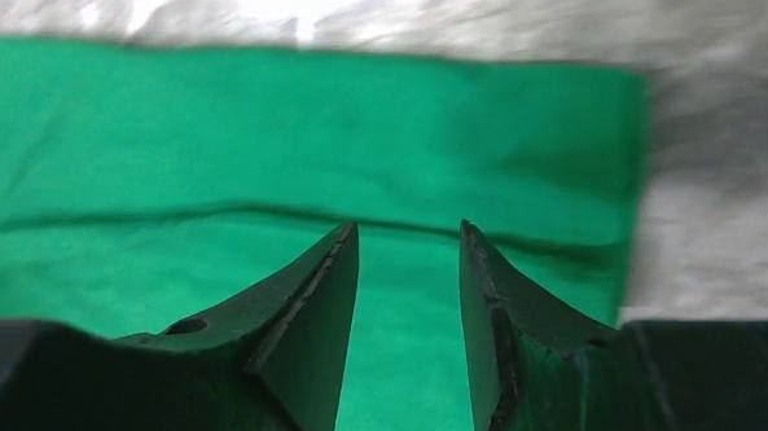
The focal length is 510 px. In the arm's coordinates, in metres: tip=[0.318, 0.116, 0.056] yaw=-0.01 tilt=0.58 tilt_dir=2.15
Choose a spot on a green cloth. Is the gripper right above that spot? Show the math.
Green cloth: at (169, 177)
Going straight down, the gripper lands at: (447, 184)
Offset right in the image ≈ -0.132 m
Offset up in the image ≈ -0.016 m
Image right, in the arm's axes = (cos(yaw), sin(yaw)) = (cos(-0.01), sin(-0.01)) = (1.000, -0.010)
Image up, in the arm's axes = (-sin(yaw), cos(yaw)) = (0.010, 1.000)
Move = offset right · image right + offset up · image up = -0.132 · (1.000, -0.010) + (-0.016) · (0.010, 1.000) = (-0.132, -0.015) m
Goal = tip + move = (0.318, 0.116) + (-0.132, -0.015) = (0.186, 0.101) m
Distance to move = √((-0.132)² + (-0.015)²) = 0.133 m
Lined up (within 0.02 m)? 0.133 ≥ 0.02, so no
